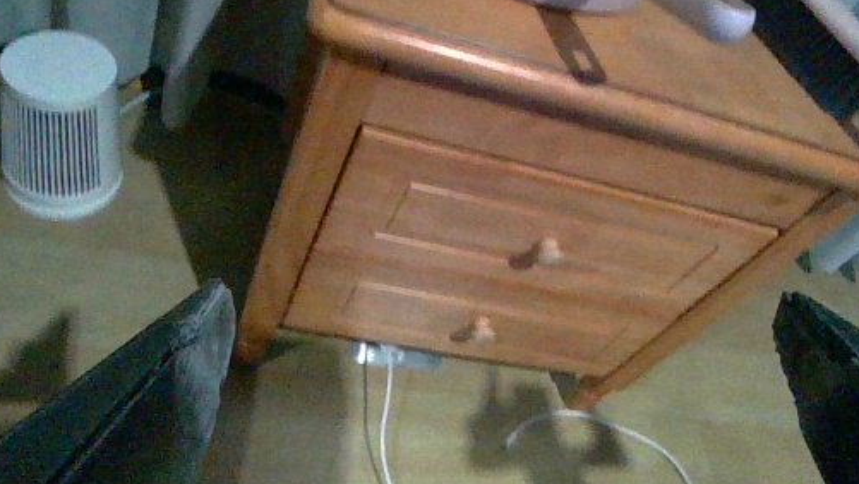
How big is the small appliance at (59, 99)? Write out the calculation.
Real size: about 21.8 cm
Endpoints: (58, 29), (63, 220)
Size in pixels = sqrt((63 - 58)^2 + (220 - 29)^2) = 191 px
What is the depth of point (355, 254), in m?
0.586
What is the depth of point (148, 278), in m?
0.782
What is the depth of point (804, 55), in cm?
56.7
